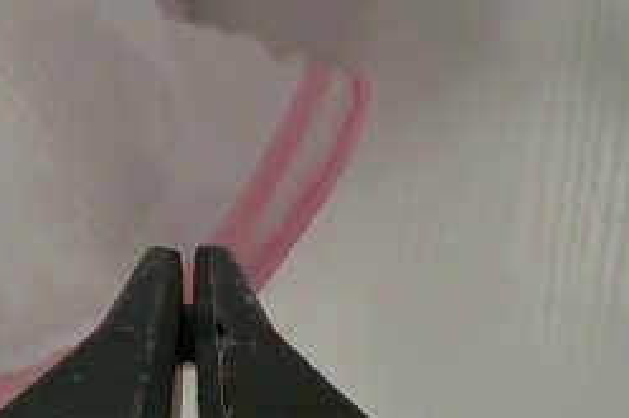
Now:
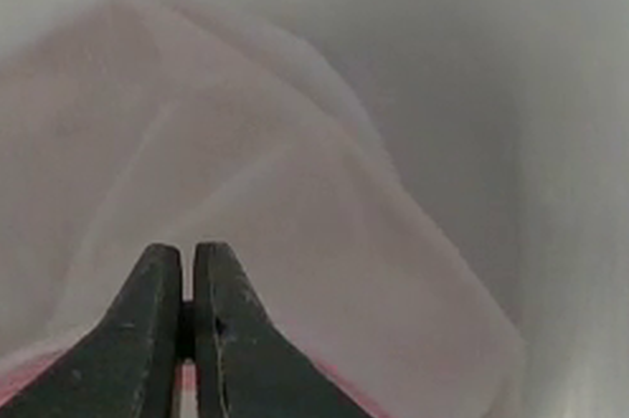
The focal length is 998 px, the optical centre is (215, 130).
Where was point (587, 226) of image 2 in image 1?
out of view
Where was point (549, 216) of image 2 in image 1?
out of view
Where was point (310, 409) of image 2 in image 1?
on the gripper
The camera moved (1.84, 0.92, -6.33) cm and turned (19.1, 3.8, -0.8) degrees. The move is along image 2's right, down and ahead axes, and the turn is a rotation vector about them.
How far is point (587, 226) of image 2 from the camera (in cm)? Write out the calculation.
In image 1: out of view, so can't triangulate
Estimated depth ≈ 27.2 cm
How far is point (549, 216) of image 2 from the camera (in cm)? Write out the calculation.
In image 1: out of view, so can't triangulate
Estimated depth ≈ 27.7 cm
